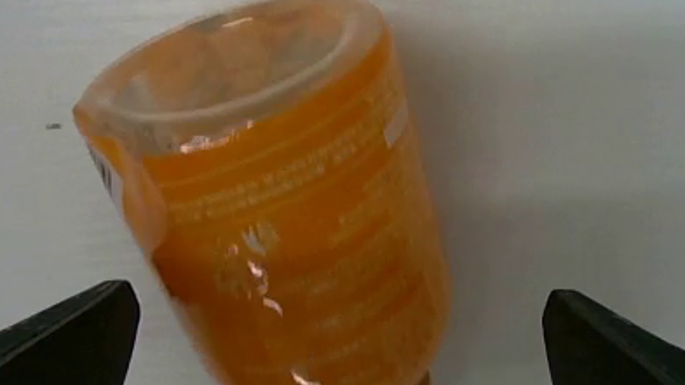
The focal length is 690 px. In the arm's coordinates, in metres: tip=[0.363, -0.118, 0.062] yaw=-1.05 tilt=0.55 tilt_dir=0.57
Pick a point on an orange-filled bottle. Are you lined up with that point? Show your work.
Orange-filled bottle: at (251, 140)
Going straight down, the gripper lands at: (337, 305)
Offset right in the picture ≈ -0.013 m
Offset up in the picture ≈ 0.042 m
Picture right, in the arm's axes = (cos(yaw), sin(yaw)) = (cos(-1.05), sin(-1.05)) = (0.498, -0.867)
Picture up, in the arm's axes = (-sin(yaw), cos(yaw)) = (0.867, 0.498)
Move = offset right * picture right + offset up * picture up = -0.013 * (0.498, -0.867) + 0.042 * (0.867, 0.498) = (0.030, 0.032) m
Goal = tip + move = (0.363, -0.118) + (0.030, 0.032) = (0.393, -0.086) m
Distance to move = sqrt(0.030^2 + 0.032^2) = 0.044 m
Lined up (within 0.02 m)? 0.044 >= 0.02, so no
